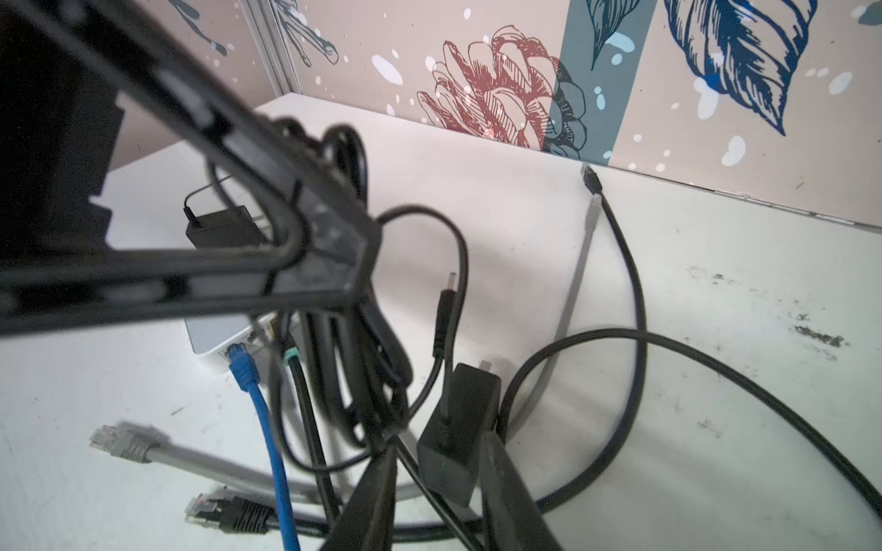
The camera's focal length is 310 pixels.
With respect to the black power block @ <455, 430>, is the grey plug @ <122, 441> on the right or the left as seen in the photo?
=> left
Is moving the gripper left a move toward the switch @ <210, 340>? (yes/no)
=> yes
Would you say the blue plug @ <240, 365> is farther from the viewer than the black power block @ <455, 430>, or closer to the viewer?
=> farther
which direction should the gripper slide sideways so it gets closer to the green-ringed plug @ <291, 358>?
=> left
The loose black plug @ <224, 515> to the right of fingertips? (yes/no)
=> no
